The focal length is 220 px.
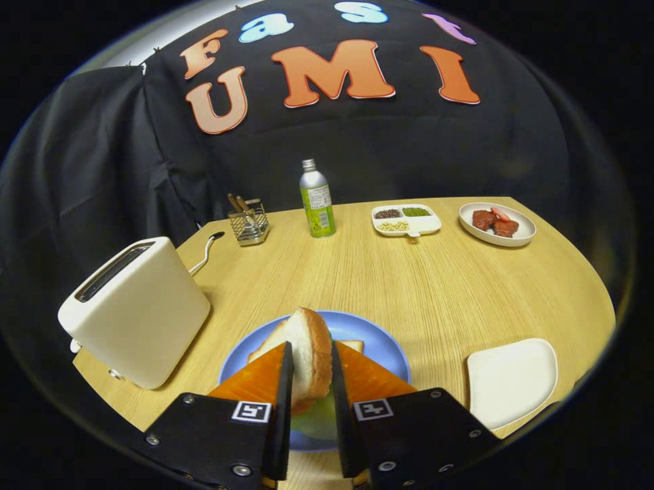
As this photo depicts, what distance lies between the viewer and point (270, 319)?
0.304m

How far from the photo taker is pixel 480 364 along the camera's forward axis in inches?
6.74

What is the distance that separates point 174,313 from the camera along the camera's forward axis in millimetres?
235

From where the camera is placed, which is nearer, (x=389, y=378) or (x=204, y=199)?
(x=389, y=378)

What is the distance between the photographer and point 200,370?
212mm

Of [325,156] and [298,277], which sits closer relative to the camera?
[298,277]

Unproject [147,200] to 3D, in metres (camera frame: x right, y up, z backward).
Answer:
(-0.782, 0.240, -0.732)

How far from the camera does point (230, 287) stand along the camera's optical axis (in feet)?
1.269

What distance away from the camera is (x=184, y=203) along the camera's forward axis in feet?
2.958

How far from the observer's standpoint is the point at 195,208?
3.074 feet

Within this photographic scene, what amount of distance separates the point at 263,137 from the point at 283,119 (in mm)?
109

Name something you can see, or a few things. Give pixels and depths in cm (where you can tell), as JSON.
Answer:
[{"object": "green-labelled bottle", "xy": [317, 201], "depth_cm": 48.9}, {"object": "spoon", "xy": [206, 250], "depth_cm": 53.4}, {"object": "blue plate", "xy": [374, 340], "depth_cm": 23.8}, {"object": "white tray", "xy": [511, 382]}, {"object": "wire utensil holder", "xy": [249, 221]}, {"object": "white toaster", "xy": [135, 309], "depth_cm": 17.5}]

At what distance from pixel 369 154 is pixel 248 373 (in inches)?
29.69

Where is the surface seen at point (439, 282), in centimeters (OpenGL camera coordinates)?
(19.0, -6.8, -33.5)

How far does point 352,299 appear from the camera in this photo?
0.331 m

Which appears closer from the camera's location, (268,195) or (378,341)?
(378,341)

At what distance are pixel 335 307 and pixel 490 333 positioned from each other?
0.776 ft

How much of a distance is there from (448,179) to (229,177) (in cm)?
86.0
